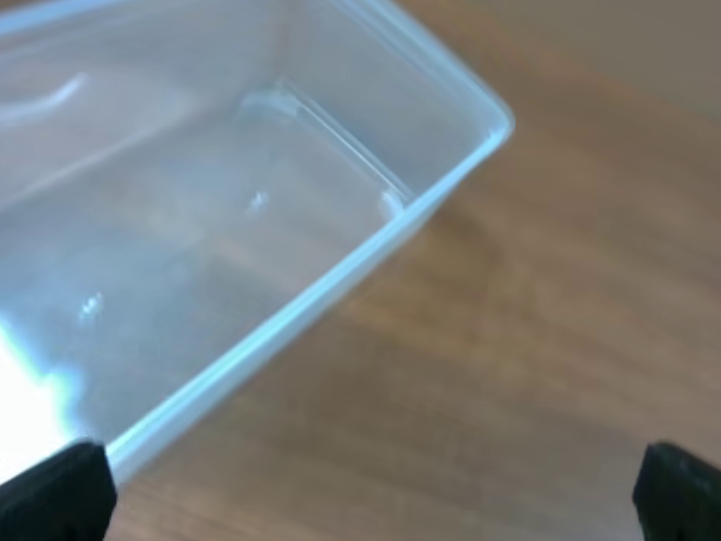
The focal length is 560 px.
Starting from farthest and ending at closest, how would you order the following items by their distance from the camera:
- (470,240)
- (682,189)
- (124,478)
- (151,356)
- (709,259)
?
(682,189) > (709,259) > (470,240) > (151,356) > (124,478)

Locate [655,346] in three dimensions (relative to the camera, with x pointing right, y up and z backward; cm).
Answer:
(21.0, -5.4, -38.8)

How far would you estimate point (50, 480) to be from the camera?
0.261ft

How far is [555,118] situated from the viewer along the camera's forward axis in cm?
49.1

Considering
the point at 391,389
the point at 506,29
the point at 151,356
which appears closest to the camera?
the point at 151,356

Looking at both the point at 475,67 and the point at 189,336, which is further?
the point at 475,67

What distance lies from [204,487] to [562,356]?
0.233m

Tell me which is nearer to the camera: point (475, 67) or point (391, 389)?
point (391, 389)

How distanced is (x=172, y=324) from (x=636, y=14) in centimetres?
50.4

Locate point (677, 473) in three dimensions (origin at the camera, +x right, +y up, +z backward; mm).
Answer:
(48, -31, -82)

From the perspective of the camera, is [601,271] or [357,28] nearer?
[357,28]

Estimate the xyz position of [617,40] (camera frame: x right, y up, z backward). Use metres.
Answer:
(0.256, 0.229, -0.542)

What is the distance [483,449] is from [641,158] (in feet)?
1.090

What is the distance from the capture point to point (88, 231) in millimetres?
315

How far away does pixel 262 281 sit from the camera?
329mm

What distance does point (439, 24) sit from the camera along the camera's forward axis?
1.684 ft

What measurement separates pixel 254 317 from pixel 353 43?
182mm

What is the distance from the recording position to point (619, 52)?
55.0 cm

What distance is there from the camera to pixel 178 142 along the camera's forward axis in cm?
36.3

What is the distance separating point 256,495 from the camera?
27.0 centimetres

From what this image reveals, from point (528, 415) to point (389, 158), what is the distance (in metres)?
0.193

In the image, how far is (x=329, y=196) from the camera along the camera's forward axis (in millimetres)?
375

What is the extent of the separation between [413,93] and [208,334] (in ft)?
0.616
